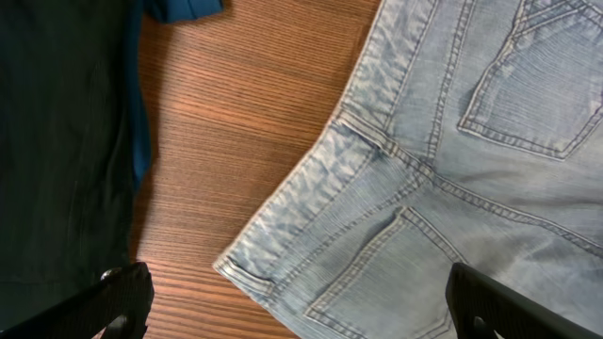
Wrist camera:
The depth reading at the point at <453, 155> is 0.26 m.
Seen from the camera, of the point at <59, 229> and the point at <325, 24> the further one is the point at <325, 24>.
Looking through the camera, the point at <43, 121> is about 0.19 m away.
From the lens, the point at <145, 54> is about 0.22 m away.
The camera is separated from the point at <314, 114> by 0.24 m.
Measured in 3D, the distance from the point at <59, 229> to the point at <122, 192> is 0.04 m.
